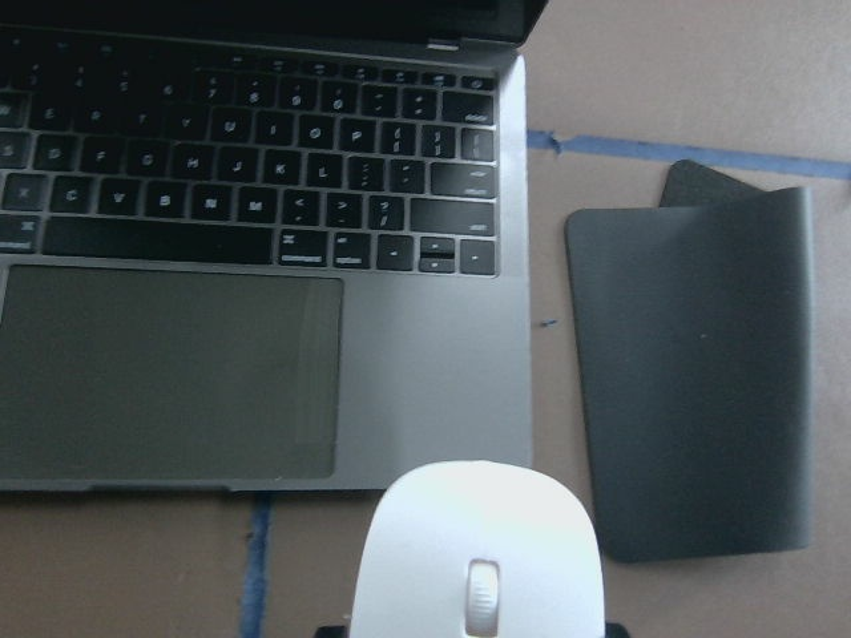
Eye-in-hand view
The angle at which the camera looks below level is 75 deg.
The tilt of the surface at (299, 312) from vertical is 89 deg.
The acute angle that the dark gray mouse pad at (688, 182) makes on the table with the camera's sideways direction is 3 deg.
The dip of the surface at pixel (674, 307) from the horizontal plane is 6 deg.
